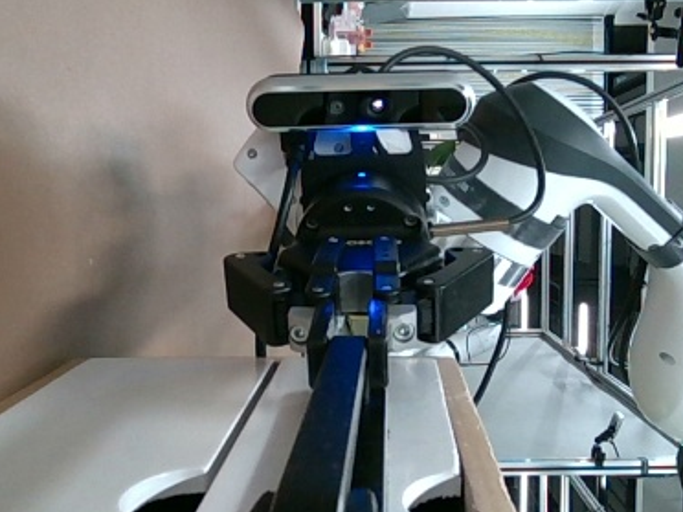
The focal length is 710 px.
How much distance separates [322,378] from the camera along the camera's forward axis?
0.204m

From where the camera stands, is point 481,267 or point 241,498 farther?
point 481,267

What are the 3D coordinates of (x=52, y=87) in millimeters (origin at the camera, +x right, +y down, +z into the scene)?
(-152, -89, 377)

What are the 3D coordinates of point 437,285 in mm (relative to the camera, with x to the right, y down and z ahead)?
(43, 13, 313)

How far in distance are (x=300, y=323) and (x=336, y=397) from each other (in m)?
0.108

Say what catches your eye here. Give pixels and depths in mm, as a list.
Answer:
- thin light-wood strip [481, 483]: 216 mm
- panel [4, 494]: 226 mm

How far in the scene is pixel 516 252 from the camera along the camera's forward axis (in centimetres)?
49.7

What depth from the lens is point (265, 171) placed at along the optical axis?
405 millimetres

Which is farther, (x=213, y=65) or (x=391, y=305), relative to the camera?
(x=213, y=65)

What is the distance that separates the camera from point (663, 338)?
0.525 meters

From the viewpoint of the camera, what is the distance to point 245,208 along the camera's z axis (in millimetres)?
877

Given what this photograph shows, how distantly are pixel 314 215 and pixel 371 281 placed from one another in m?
0.056

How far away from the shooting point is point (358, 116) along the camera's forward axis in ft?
1.057

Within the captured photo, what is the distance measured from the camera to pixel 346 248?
31.5 centimetres

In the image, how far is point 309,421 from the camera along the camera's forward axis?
17.4cm

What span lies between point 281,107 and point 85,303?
7.11 inches

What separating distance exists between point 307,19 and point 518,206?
3.757 feet

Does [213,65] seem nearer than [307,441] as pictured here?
No
